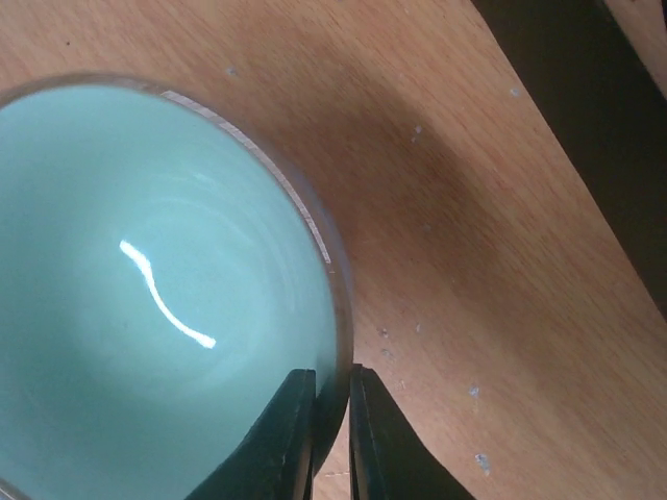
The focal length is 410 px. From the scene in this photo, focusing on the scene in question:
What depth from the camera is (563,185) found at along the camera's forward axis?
15.3 centimetres

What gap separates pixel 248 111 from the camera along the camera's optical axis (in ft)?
0.561

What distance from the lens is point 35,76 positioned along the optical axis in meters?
0.186

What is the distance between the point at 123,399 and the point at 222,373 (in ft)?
0.110

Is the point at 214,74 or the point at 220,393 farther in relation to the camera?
the point at 214,74

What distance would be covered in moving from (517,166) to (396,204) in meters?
0.048

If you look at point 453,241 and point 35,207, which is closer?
point 35,207

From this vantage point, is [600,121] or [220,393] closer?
[600,121]

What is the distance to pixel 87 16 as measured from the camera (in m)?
0.180

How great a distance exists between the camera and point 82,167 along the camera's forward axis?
119 millimetres

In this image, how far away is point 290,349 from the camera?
0.454ft

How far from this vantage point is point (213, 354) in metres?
0.149

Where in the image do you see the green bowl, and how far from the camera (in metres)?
(156, 302), 0.148 metres

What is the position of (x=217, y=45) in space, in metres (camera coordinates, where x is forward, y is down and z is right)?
(0.171, -0.085, -0.048)

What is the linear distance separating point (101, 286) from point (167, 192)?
0.041 metres

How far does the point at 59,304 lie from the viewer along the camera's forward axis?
132 mm

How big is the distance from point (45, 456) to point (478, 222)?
0.538 feet

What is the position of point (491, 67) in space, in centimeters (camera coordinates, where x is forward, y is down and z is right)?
(15.4, -6.8, 6.1)
